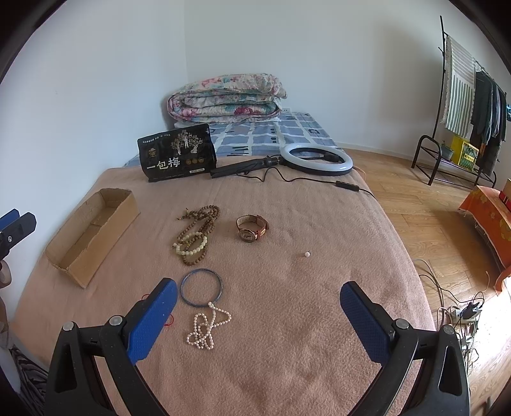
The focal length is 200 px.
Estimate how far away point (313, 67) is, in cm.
117.9
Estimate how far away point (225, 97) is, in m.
1.013
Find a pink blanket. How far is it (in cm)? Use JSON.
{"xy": [290, 353], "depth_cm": 21.3}
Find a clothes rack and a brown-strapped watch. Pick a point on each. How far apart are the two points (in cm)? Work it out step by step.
Clothes rack: at (421, 166), depth ≈ 140.6 cm
Brown-strapped watch: at (249, 236), depth ≈ 35.9 cm
Difference across the image ≈ 176.8 cm
Depth difference = 140.6 - 35.9 = 104.7 cm
Straight-line distance = sqrt(difference across the image^2 + depth difference^2) = sqrt(176.8^2 + 104.7^2) = 205.5 cm
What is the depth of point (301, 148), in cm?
70.0
